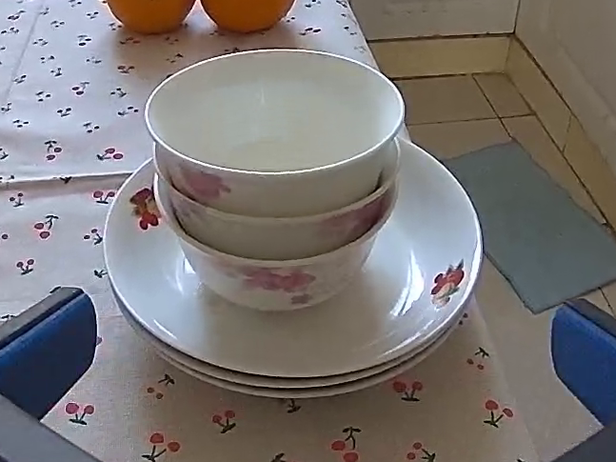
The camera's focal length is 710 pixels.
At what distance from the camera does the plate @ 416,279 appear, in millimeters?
339 millimeters

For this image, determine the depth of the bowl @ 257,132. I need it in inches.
12.7 inches

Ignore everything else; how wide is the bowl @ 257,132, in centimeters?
10.1 centimeters

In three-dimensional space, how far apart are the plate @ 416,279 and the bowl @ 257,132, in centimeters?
10.5 centimeters

